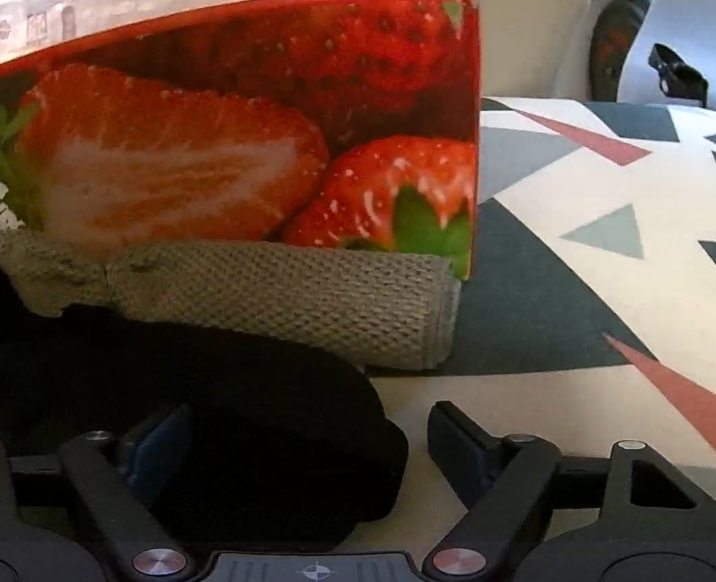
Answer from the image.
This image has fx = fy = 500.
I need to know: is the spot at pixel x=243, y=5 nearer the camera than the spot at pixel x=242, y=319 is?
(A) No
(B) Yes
(B) Yes
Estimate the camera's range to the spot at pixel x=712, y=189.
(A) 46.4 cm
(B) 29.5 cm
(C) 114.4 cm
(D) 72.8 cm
(B) 29.5 cm
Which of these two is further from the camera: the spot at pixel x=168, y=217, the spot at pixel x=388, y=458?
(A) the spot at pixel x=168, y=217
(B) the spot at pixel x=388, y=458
(A) the spot at pixel x=168, y=217
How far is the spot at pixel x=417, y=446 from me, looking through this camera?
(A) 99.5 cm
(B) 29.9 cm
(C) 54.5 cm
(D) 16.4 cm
(D) 16.4 cm
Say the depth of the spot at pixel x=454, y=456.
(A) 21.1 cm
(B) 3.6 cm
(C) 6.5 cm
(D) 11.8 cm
(D) 11.8 cm
